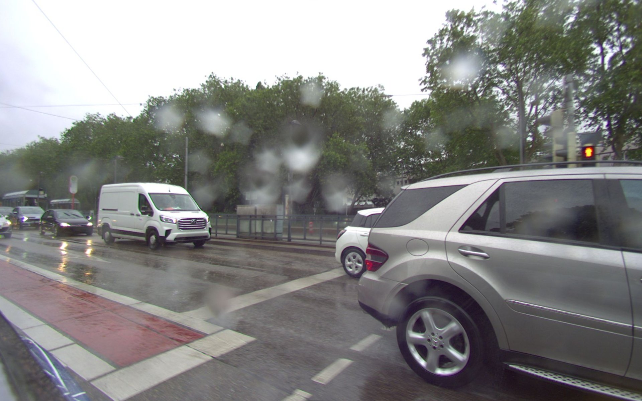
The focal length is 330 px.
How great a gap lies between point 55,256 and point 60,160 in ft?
232

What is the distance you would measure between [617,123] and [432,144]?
31.0 m

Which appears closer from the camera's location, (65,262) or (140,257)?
(65,262)

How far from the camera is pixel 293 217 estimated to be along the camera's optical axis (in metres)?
12.1

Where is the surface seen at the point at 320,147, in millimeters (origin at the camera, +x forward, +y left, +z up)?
(44645, -592, 6783)

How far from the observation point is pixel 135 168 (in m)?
62.8

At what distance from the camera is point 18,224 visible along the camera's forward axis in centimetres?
2313

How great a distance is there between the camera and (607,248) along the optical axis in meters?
2.13

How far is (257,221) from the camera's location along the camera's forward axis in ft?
43.8

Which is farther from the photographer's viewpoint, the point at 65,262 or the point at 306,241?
the point at 306,241

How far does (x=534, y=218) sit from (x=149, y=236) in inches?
464

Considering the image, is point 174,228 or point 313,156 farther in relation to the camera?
point 313,156

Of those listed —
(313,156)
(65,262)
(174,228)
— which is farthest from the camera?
(313,156)

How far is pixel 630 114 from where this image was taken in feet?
64.0

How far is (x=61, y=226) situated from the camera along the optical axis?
1742cm

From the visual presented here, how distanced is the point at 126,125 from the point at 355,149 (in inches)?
1851

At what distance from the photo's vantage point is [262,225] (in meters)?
13.1

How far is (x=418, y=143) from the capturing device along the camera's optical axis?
6069 cm

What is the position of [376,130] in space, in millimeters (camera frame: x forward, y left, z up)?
(56453, -10147, 11269)

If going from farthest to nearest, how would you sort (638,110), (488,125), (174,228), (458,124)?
(458,124)
(488,125)
(638,110)
(174,228)

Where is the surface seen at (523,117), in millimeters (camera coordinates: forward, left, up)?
(35750, -22205, 8527)

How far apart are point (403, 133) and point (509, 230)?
5501 cm

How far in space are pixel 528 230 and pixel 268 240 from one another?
35.6 feet
